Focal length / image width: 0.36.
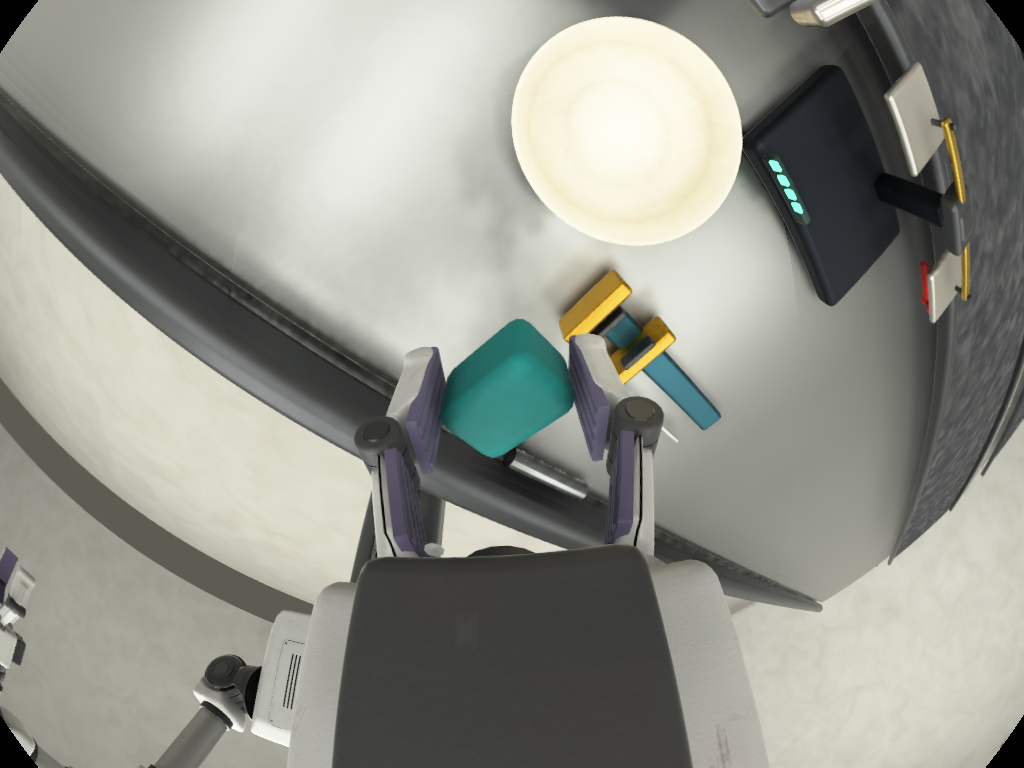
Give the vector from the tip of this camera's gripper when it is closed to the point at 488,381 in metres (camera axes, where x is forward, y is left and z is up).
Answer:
(-0.022, 0.005, 0.001)

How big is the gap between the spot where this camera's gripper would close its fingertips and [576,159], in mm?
159

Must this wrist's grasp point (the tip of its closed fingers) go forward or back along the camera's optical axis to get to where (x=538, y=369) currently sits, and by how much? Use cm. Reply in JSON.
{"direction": "back", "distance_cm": 2.5}

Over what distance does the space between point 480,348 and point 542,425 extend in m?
0.036

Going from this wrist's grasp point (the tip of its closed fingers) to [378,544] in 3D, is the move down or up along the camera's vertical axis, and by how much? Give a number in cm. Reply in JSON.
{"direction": "down", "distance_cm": 3.9}

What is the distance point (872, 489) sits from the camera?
0.532 meters

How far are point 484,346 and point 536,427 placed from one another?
0.113ft

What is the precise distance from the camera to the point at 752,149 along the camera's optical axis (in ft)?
0.573

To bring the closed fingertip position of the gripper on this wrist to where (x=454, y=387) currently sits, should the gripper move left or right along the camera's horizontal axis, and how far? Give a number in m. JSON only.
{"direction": "left", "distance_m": 0.018}

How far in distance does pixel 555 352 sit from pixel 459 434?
0.045 metres

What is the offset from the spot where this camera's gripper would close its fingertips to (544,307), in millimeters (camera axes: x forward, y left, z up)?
(132, -26, 57)

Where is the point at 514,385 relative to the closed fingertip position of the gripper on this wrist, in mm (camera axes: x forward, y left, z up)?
(-24, -3, 0)

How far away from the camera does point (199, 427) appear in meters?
1.474

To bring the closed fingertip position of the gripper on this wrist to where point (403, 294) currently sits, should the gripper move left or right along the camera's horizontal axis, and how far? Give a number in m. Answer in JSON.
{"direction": "left", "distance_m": 0.078}

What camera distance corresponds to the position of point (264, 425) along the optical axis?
146.9 centimetres

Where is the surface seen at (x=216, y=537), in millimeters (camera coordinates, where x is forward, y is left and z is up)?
(2257, 2555, -1327)

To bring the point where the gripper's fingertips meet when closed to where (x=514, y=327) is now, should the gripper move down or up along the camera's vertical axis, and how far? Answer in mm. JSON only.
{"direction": "up", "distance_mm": 20}

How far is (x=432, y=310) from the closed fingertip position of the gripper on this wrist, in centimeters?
15.2

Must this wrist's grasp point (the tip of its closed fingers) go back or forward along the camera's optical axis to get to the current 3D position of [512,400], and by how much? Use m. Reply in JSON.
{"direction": "back", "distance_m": 0.021}

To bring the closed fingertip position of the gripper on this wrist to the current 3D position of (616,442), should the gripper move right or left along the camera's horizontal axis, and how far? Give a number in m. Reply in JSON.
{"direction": "right", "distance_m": 0.032}
